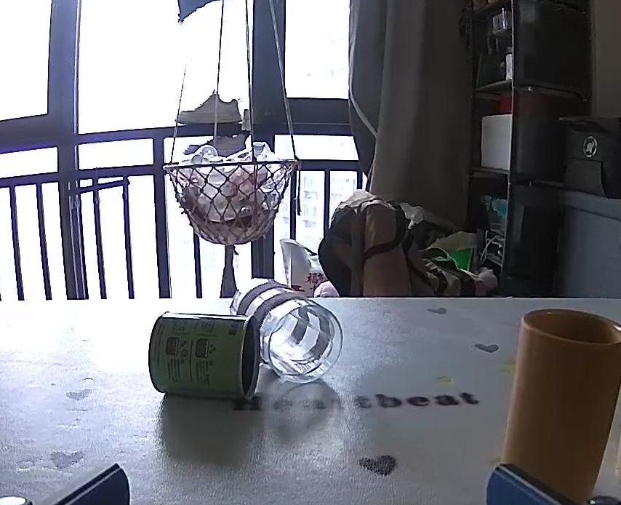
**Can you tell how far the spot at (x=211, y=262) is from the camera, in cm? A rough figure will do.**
220

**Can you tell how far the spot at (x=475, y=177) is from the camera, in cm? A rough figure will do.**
186

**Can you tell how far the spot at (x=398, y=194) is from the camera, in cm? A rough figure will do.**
198

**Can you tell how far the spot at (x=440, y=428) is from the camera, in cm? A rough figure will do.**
40

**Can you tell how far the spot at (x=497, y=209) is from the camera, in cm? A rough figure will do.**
168

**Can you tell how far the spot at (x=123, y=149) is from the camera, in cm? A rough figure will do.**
210

